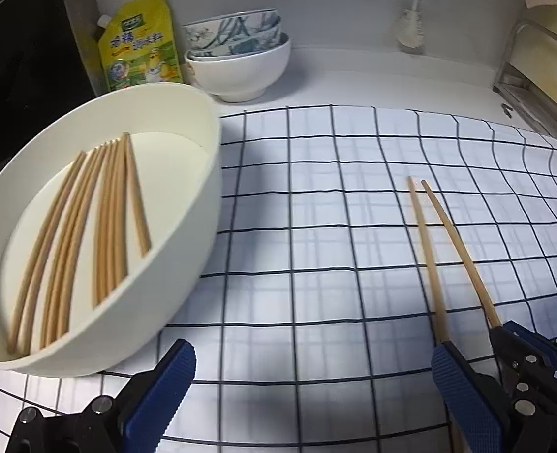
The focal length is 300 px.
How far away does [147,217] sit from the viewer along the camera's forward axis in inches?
8.97

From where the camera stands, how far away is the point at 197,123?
10.16 inches

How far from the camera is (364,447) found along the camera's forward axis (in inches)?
5.27

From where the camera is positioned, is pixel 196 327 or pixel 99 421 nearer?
pixel 99 421

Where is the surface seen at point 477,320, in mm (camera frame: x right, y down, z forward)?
(141, 65, 173)

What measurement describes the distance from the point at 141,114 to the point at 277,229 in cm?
20.4

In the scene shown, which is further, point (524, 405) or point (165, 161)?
point (165, 161)

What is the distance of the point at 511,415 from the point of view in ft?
0.16

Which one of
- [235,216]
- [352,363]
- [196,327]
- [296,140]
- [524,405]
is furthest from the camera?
[296,140]

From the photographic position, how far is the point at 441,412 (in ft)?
0.46

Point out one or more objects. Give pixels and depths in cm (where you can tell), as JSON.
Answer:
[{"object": "white brush", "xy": [411, 29], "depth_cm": 35.4}, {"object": "yellow refill pouch", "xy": [140, 44], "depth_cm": 36.8}, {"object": "oval white tub", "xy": [197, 204], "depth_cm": 15.8}, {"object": "metal rack", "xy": [556, 86]}, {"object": "loose chopstick", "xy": [425, 243], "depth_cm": 21.6}, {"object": "held chopstick", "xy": [460, 248], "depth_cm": 21.1}]

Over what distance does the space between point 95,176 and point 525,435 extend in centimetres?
35.2

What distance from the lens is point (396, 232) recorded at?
0.23 m

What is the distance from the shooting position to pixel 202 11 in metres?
0.36

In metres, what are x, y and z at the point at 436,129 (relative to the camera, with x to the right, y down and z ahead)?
(0.169, -0.112, 0.287)

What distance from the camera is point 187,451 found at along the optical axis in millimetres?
138

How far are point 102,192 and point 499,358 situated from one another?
0.35 m

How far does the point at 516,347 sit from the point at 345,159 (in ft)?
0.72
